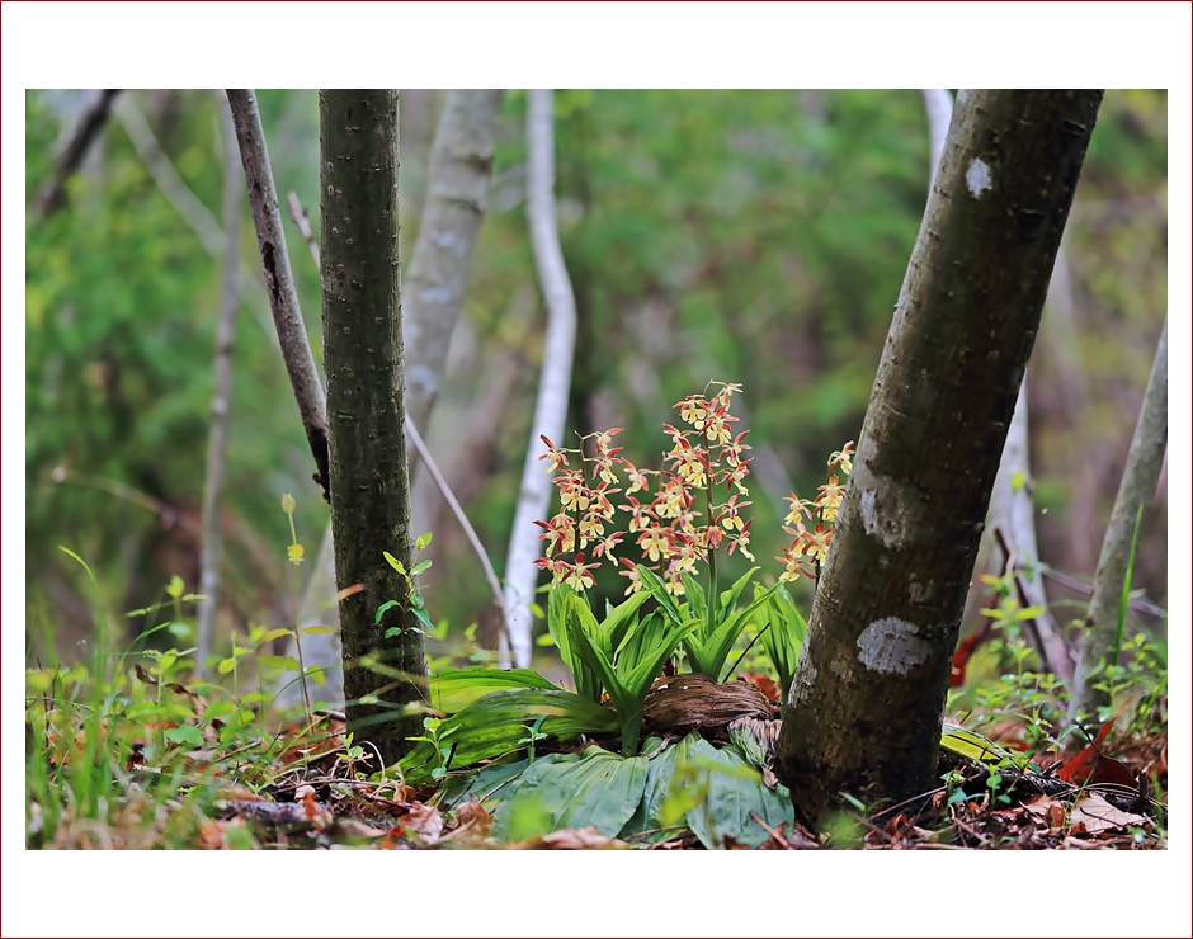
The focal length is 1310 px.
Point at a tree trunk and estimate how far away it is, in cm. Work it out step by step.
Location: (934, 452)
Edge pixels: (817, 817), (1031, 91)
Apparent span = sqrt((1031 - 817)^2 + (817 - 91)^2) = 757 px
Actual span: about 70.3 cm
Depth = focal length * actual span / apparent span = 1310 * 70.3 / 757 = 121.7 cm
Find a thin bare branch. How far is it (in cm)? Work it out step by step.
Location: (221, 395)
Edge pixels: (206, 674), (231, 116)
Apparent span = sqrt((231 - 206)^2 + (674 - 116)^2) = 559 px
Actual span: about 106.9 cm
Depth = focal length * actual span / apparent span = 1310 * 106.9 / 559 = 250.5 cm
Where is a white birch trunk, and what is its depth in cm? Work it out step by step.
Location: (552, 369)
Edge pixels: (527, 664), (547, 90)
Apparent span = sqrt((547 - 527)^2 + (664 - 90)^2) = 574 px
Actual span: about 99.7 cm
Depth = focal length * actual span / apparent span = 1310 * 99.7 / 574 = 227.5 cm
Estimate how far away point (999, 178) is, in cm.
117.6
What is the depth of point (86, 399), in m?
2.91
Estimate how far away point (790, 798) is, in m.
1.27
